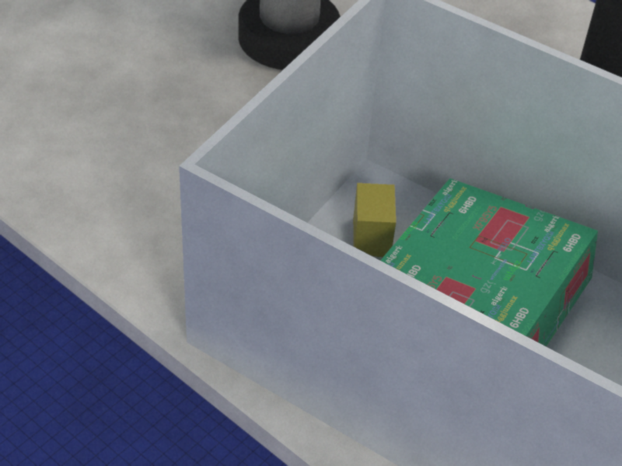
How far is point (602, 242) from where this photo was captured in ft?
3.65

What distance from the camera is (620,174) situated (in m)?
1.05

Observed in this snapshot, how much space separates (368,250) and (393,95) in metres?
0.15

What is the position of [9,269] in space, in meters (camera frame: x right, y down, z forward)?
(-0.489, 0.059, 1.943)

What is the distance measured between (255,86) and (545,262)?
413mm

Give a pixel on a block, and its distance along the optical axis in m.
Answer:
(374, 218), 1.105 m

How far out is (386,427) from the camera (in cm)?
96.3

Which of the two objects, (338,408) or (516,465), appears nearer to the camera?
(516,465)

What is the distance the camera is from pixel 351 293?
87.6cm

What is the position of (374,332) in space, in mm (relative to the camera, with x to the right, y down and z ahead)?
(47, 74, 891)

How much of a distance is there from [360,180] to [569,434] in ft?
1.44

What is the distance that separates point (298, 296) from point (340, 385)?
0.09 metres

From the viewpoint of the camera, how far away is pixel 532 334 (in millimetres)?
996

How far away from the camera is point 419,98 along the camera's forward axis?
1132mm

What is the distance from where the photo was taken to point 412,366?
2.922ft

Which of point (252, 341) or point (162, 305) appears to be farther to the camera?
point (162, 305)

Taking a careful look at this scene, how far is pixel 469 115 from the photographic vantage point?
1.11 metres
